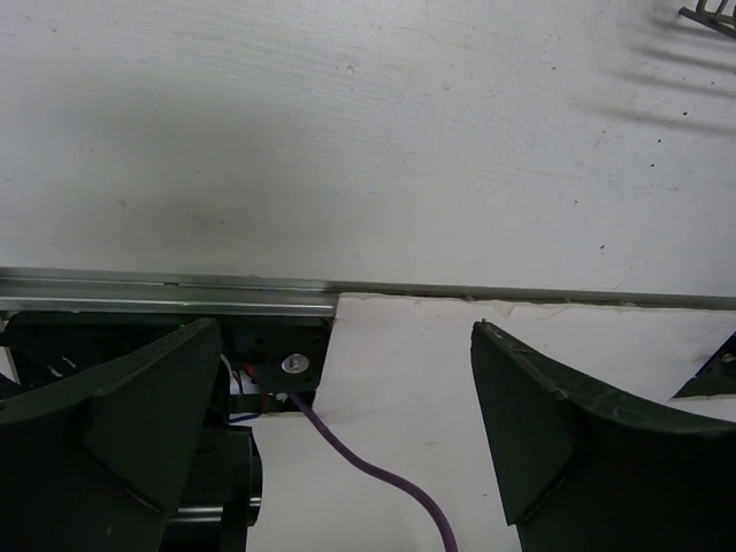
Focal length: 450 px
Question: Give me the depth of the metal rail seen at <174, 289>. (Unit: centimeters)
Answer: approximately 28.7 cm

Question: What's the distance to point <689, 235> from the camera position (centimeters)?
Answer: approximately 35.6 cm

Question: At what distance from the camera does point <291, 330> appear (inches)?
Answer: approximately 12.5 in

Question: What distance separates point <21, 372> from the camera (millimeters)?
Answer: approximately 286 mm

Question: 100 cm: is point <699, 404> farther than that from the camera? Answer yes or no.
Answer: no

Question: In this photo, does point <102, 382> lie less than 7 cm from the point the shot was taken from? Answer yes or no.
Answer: no

